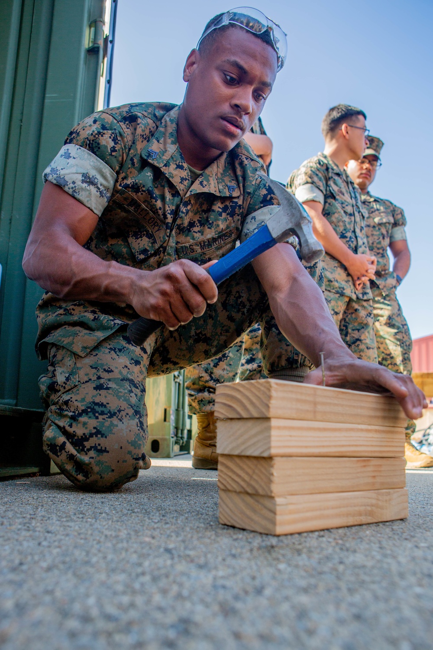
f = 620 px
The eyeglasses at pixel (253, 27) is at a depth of 124.3cm.
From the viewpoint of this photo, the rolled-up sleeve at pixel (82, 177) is 107.9cm away.
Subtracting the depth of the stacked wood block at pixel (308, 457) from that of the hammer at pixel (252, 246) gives 20.8cm.
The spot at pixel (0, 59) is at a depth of 145.9cm.
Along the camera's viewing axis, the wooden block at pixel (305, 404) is 70.8cm out.
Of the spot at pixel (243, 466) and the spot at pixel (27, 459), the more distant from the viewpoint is the spot at pixel (27, 459).
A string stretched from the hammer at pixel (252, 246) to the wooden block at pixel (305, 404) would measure 29.8cm.
